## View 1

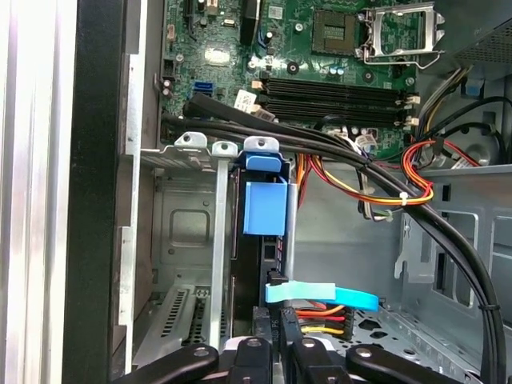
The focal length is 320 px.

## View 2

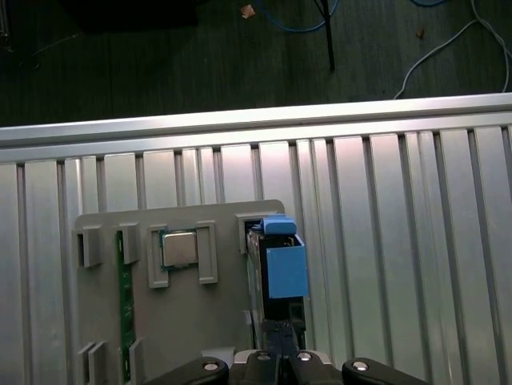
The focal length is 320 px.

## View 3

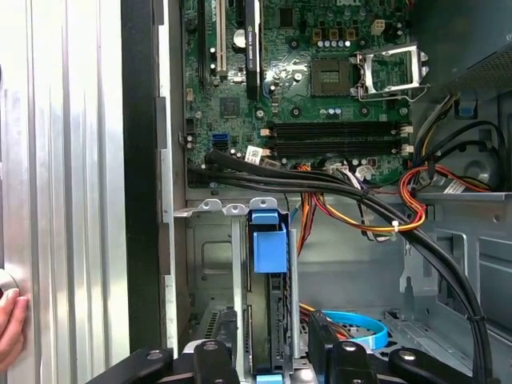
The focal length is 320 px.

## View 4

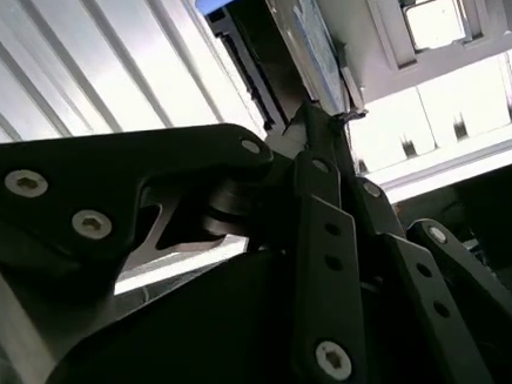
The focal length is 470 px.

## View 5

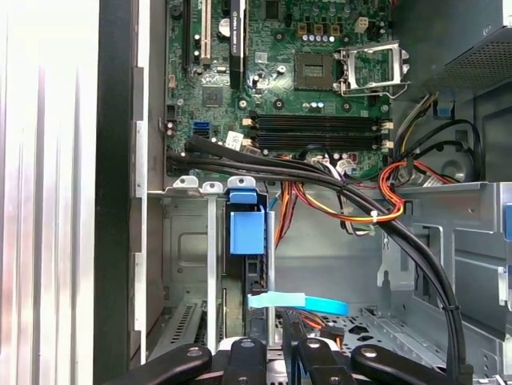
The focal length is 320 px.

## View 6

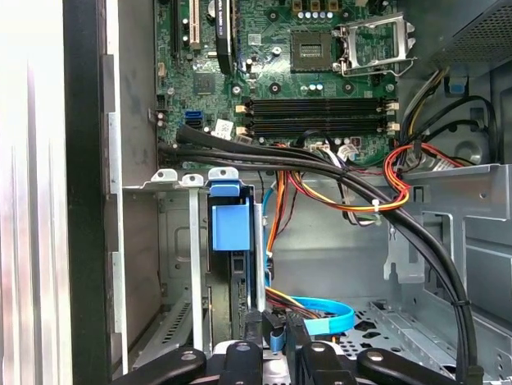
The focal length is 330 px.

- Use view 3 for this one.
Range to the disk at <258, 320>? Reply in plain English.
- The disk at <258, 320> has a depth from the camera of 20.6 cm.
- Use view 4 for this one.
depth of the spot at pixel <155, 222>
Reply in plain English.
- The camera is separated from the spot at pixel <155, 222> by 9.9 cm.
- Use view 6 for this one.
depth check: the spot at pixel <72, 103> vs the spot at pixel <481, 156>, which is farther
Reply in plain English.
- Between the spot at pixel <72, 103> and the spot at pixel <481, 156>, the one lying at greater depth is the spot at pixel <481, 156>.
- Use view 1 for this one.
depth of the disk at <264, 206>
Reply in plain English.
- From where the picture was taken, the disk at <264, 206> is about 15.7 cm away.
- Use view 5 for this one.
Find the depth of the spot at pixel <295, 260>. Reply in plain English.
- The camera sees the spot at pixel <295, 260> at a depth of 35.8 cm.
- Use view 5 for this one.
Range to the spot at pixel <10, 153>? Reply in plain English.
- The photo places the spot at pixel <10, 153> at a depth of 33.8 cm.
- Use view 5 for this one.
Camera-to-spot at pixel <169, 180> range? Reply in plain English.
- The scene depth at the spot at pixel <169, 180> is 33.3 cm.
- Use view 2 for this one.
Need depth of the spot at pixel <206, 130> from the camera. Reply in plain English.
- The camera sees the spot at pixel <206, 130> at a depth of 32.8 cm.
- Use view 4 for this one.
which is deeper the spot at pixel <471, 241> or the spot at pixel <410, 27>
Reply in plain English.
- Of the spot at pixel <471, 241> and the spot at pixel <410, 27>, the more distant from the viewpoint is the spot at pixel <471, 241>.
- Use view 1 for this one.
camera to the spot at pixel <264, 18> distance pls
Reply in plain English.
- The distance from the camera to the spot at pixel <264, 18> is 29.6 cm.
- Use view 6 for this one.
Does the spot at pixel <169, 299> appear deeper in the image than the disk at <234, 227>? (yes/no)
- yes
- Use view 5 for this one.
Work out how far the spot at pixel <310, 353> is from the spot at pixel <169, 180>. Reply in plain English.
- The 3D distance between the spot at pixel <310, 353> and the spot at pixel <169, 180> comes to 26.0 cm.
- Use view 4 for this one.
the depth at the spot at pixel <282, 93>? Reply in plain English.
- The depth of the spot at pixel <282, 93> is 16.8 cm.
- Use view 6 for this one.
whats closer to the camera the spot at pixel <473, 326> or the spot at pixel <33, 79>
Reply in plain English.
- Depth-wise, of the spot at pixel <473, 326> and the spot at pixel <33, 79>, the nearer is the spot at pixel <473, 326>.
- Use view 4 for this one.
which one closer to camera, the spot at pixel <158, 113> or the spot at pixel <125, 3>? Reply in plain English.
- Comparing how far the spot at pixel <158, 113> and the spot at pixel <125, 3> are from the camera, the nearer is the spot at pixel <125, 3>.
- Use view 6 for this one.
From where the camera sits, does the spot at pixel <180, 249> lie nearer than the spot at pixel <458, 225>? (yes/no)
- no
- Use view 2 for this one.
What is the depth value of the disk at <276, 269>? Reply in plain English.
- The camera sees the disk at <276, 269> at a depth of 16.1 cm.
